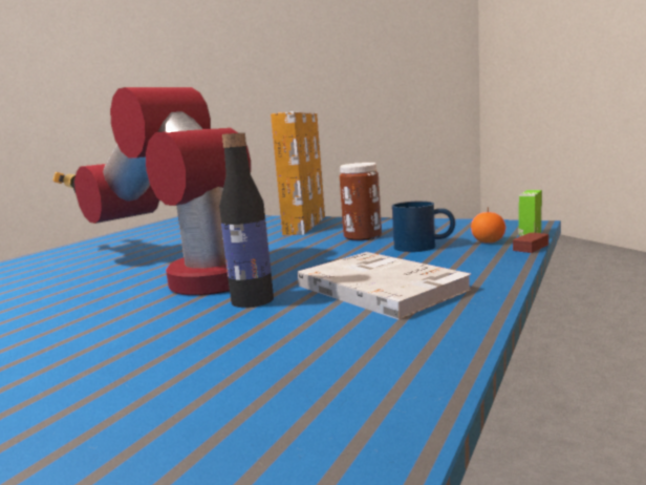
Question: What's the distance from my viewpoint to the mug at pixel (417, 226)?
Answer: approximately 0.894 meters

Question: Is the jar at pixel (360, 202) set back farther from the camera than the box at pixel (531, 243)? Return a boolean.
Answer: true

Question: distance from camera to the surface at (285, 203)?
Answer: approximately 1.123 meters

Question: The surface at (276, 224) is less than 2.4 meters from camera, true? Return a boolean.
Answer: true

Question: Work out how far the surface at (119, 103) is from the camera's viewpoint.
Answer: approximately 0.788 meters

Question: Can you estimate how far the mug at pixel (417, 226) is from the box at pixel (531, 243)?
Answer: approximately 0.188 meters

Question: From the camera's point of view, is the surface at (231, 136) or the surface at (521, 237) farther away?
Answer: the surface at (521, 237)

